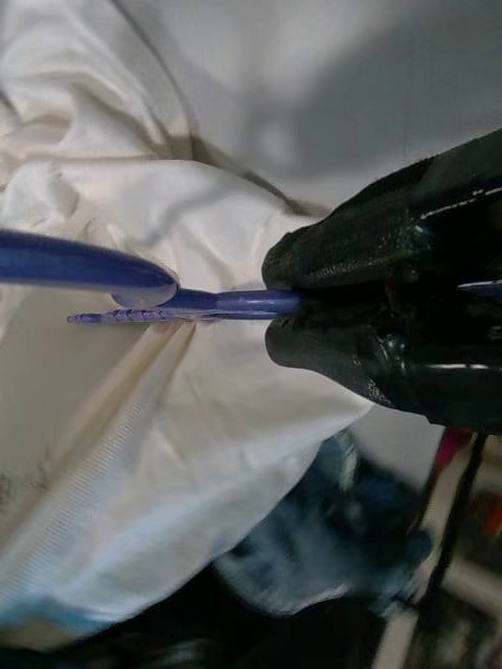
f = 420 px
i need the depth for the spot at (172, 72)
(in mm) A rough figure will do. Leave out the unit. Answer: 188
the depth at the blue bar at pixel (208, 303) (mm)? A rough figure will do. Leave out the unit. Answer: 96
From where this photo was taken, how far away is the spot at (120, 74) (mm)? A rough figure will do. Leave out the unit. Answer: 202
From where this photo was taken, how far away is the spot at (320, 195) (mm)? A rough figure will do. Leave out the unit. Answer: 195
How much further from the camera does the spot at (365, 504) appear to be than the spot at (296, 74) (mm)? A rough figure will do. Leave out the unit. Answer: 233
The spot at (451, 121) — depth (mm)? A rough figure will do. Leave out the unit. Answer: 144
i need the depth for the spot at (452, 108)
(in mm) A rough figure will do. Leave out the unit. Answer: 140
